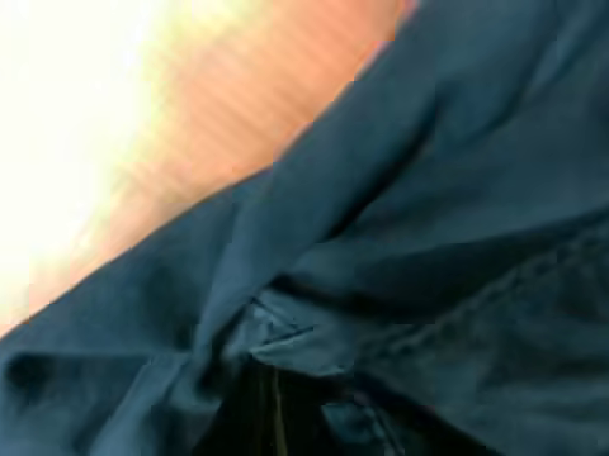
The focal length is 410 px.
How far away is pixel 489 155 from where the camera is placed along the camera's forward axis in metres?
0.084

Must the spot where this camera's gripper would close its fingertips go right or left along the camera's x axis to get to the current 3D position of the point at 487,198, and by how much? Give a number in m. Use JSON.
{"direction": "right", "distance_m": 0.045}

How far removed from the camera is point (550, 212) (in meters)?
0.088

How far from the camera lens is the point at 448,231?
88mm

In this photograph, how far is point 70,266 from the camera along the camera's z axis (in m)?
0.092

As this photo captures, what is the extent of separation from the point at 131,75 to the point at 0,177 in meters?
0.038

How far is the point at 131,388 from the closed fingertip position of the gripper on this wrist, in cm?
3.9

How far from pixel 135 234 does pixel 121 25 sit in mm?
42

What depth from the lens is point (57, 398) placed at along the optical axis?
0.345ft

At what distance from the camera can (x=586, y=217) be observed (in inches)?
3.49

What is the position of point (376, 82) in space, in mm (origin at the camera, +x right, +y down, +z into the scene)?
(13, -28, 80)

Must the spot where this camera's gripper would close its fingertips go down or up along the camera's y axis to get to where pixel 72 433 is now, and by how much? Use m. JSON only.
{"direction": "down", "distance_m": 0.023}

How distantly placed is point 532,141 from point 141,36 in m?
0.078

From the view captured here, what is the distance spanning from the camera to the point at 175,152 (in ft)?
0.271

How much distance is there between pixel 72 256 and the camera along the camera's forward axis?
9.1cm

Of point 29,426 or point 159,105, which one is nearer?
point 159,105

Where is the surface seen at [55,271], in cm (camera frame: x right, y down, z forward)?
(-5.8, 1.0, 9.2)

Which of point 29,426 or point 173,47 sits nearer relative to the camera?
point 173,47

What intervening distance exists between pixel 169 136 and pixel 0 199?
4.2 cm

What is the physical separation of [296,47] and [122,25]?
0.033m

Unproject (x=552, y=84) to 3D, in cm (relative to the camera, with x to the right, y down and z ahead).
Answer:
(4.7, -2.7, 8.1)

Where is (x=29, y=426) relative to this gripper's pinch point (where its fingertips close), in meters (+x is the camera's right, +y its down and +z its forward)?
(-0.068, 0.021, 0.013)

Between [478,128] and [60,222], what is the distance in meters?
0.090

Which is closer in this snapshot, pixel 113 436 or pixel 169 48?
pixel 169 48

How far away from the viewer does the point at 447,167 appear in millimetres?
85
